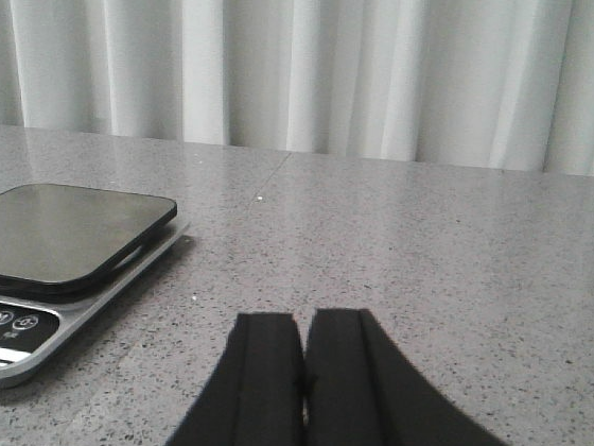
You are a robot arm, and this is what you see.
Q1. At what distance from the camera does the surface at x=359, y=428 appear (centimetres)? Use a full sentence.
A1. The surface at x=359, y=428 lies at roughly 7.5 centimetres from the camera.

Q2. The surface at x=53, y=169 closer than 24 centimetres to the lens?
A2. No.

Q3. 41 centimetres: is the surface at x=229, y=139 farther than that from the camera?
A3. Yes.

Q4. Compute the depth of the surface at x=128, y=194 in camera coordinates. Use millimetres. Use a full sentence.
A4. In camera coordinates, the surface at x=128, y=194 has a depth of 407 millimetres.

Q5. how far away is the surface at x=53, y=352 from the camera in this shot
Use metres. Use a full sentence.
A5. The surface at x=53, y=352 has a depth from the camera of 0.257 metres.

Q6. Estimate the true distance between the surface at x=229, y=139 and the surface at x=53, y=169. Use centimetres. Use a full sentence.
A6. The surface at x=229, y=139 and the surface at x=53, y=169 sit about 23.8 centimetres from each other.

